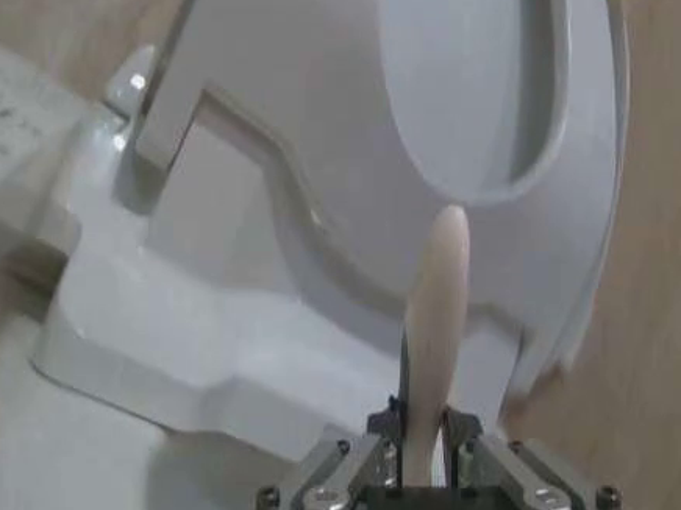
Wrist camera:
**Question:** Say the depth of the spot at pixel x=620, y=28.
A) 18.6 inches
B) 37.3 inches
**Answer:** A) 18.6 inches

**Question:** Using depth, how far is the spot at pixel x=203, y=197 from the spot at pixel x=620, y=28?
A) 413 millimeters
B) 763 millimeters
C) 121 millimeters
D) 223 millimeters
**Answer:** A) 413 millimeters

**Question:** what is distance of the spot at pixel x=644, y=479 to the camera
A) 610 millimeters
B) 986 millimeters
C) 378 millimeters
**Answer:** A) 610 millimeters

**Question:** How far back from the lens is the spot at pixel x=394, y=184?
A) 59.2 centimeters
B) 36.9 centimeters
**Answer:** B) 36.9 centimeters

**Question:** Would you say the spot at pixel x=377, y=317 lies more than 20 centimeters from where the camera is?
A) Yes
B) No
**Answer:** A) Yes

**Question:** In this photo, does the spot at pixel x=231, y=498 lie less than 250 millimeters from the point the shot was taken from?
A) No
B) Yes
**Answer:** A) No

